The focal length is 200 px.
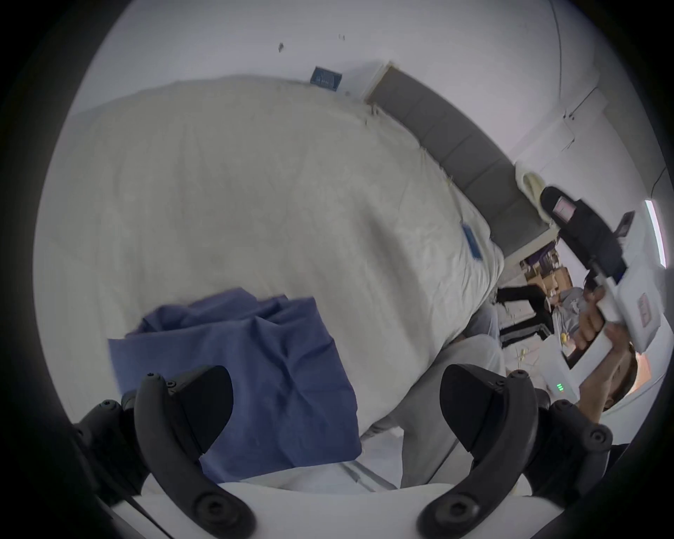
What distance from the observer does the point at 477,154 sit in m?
0.580

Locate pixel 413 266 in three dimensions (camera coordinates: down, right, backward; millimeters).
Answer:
(-7, 155, -391)

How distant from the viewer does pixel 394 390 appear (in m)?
0.262

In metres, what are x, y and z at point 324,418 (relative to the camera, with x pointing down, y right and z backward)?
(0.176, -0.016, -0.194)

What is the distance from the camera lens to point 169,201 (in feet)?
0.683

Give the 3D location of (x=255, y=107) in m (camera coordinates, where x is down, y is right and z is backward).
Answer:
(-0.453, -0.230, -0.402)

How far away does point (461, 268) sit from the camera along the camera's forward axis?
0.489 metres

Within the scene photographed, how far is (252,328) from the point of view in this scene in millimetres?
204

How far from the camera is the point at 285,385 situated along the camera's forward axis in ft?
0.640

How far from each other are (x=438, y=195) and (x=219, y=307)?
716 mm

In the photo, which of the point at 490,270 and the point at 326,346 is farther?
the point at 490,270

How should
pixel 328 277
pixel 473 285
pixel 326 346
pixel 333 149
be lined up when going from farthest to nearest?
pixel 473 285
pixel 333 149
pixel 328 277
pixel 326 346

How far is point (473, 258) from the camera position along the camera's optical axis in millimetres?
553

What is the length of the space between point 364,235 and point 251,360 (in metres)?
0.275

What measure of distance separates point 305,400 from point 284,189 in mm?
315

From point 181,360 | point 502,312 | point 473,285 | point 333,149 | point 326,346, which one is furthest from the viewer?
point 502,312

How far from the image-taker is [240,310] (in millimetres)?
206

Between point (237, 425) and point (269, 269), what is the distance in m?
0.191

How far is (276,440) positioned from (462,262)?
23.34 inches

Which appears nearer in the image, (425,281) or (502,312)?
(425,281)

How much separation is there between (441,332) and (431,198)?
0.429 meters

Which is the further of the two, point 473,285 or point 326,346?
point 473,285

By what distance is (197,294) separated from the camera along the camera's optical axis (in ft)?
0.623
